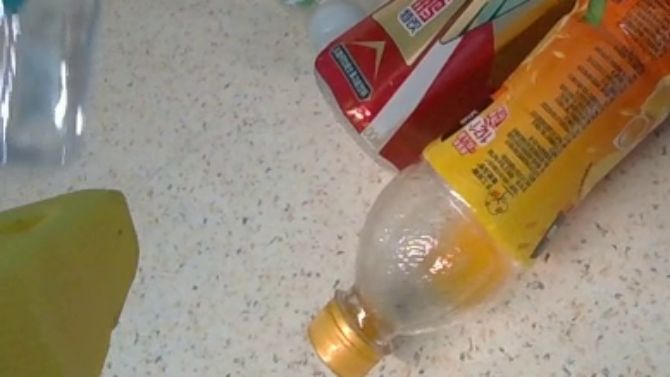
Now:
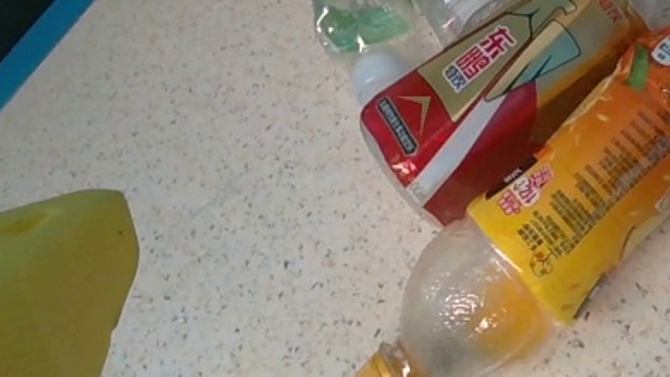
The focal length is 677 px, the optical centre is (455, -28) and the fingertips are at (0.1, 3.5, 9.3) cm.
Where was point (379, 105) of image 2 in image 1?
[333, 52]
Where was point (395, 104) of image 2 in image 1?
[349, 50]
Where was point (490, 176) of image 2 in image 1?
[446, 120]
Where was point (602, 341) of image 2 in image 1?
[562, 281]
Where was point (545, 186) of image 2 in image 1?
[500, 125]
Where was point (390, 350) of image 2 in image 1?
[345, 296]
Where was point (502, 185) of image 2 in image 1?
[457, 127]
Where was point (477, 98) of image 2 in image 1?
[433, 41]
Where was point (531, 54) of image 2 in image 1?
out of view
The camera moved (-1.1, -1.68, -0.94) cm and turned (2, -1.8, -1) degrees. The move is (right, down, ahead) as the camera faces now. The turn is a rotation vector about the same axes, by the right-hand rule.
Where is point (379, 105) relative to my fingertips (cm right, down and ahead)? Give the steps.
Same point in image 1: (333, 52)
Lens distortion: small
Without the rotation = (333, 52) rotated by (-2, 1.8, 1) degrees = (353, 74)
Shift in y = 74 - 105 = -31 px
Pixels from centre = 74 - (-28) = 102 px
Depth = (focal length * move down - pixels from centre * move ahead) / shift = (677 * (-1.68) - 102 * (-0.94)) / (-31) = (-1137.36 - (-95.88)) / (-31) = -1041.48 / (-31) = 33.6 cm
Right of the camera = (x - centre x) * depth / focal length = (379 - 455) * 33.6 / 677 = -3.8 cm
Down from the camera = (y - centre y) * depth / focal length = (105 - (-28)) * 33.6 / 677 = 6.6 cm
From the fingertips = (right, down, depth) - fingertips = (-3.8, 6.6, 33.6) - (0.1, 3.5, 9.3) = (-3.9, 3.1, 24.3) cm
Between the fingers? no
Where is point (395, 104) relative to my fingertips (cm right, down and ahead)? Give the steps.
Same point in image 1: (349, 50)
Lens distortion: small
Without the rotation = (349, 50) rotated by (-2, 1.8, 1) degrees = (369, 72)
Shift in y = 72 - 104 = -32 px
Pixels from centre = 72 - (-28) = 100 px
Depth = (focal length * move down - pixels from centre * move ahead) / shift = (677 * (-1.68) - 100 * (-0.94)) / (-32) = (-1137.36 - (-94)) / (-32) = -1043.36 / (-32) = 32.6 cm
Right of the camera = (x - centre x) * depth / focal length = (395 - 455) * 32.6 / 677 = -2.9 cm
Down from the camera = (y - centre y) * depth / focal length = (104 - (-28)) * 32.6 / 677 = 6.4 cm
From the fingertips = (right, down, depth) - fingertips = (-2.9, 6.4, 32.6) - (0.1, 3.5, 9.3) = (-3.0, 2.9, 23.3) cm
Between the fingers? no
